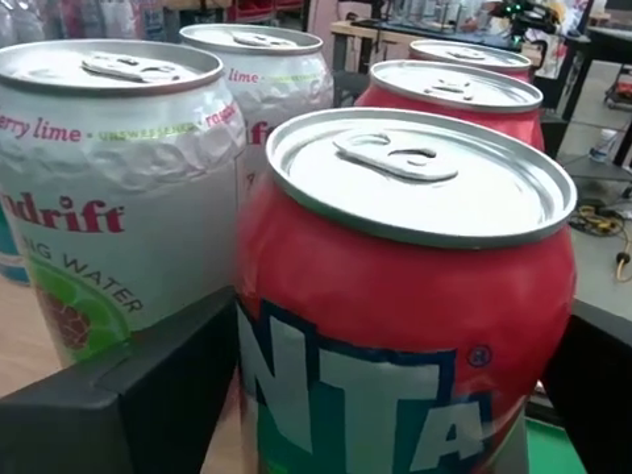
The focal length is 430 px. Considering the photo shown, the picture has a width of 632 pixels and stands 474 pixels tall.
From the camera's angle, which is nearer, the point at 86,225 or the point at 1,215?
the point at 86,225

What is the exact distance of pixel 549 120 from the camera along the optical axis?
2.115 metres

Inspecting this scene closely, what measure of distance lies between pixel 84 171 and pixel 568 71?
3223mm

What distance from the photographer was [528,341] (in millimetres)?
69

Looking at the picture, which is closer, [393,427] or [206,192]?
[393,427]

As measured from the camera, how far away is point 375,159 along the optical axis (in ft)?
0.260

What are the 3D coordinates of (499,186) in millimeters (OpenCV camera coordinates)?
(34, -9, 77)

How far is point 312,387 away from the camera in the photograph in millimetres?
75

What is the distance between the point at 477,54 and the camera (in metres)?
0.180

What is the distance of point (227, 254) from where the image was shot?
5.14 inches

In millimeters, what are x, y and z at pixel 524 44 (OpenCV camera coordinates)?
(1222, -1130, 2389)

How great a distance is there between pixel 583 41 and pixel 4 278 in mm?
3121

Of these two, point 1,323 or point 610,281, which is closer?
point 1,323

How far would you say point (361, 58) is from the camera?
115.89 inches

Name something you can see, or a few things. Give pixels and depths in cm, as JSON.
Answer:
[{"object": "white can", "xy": [103, 198], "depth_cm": 10.2}]

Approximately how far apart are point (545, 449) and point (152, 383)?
352mm

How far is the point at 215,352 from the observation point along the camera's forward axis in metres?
0.090

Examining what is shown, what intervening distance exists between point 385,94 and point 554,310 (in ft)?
0.254
